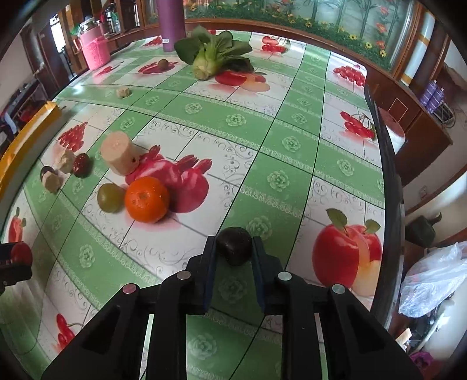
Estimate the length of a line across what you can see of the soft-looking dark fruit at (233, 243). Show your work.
Actual size ~ 2.7 cm
Opposite edges: (233, 226), (235, 266)
Size in pixels = sqrt((235 - 233)**2 + (266 - 226)**2) = 40 px
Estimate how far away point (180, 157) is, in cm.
16.4
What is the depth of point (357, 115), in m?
0.219
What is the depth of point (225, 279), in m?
0.118
